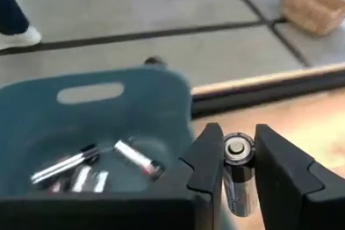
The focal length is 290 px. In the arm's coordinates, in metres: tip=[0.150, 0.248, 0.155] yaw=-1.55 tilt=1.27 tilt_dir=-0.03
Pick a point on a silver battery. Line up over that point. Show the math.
Silver battery: pixel (236, 170)
Where the gripper would land: (239, 138)
Error right in the image ≈ -0.002 m
Error up in the image ≈ -0.013 m
Image right, in the arm's axes = (cos(yaw), sin(yaw)) = (cos(-1.55), sin(-1.55)) = (0.021, -1.000)
Image up, in the arm's axes = (-sin(yaw), cos(yaw)) = (1.000, 0.021)
Move = error right * image right + error up * image up = -0.002 * (0.021, -1.000) + (-0.013) * (1.000, 0.021) = (-0.013, 0.002) m
Goal = tip + move = (0.150, 0.248) + (-0.013, 0.002) = (0.137, 0.250) m
Distance to move = sqrt((-0.013)^2 + 0.002^2) = 0.013 m
Already lined up (within 0.02 m)? 0.013 < 0.02, so yes
